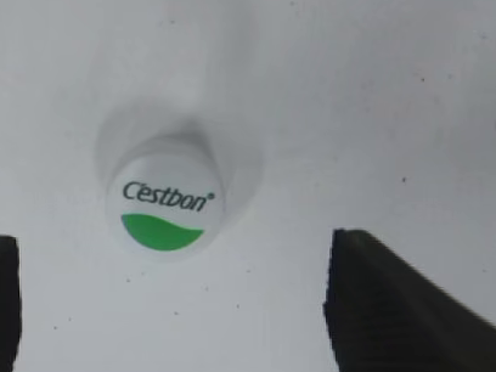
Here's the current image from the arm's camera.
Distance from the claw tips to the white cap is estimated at 0.031m.
